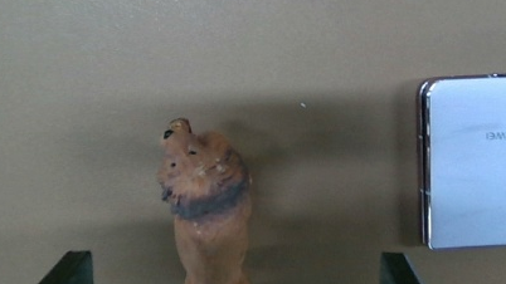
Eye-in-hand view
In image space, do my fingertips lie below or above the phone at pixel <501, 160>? below
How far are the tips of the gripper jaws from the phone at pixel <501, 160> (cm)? 14.6 centimetres
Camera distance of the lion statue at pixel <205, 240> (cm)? 19.1 centimetres
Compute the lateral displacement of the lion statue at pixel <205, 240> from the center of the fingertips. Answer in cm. left 1.4 centimetres
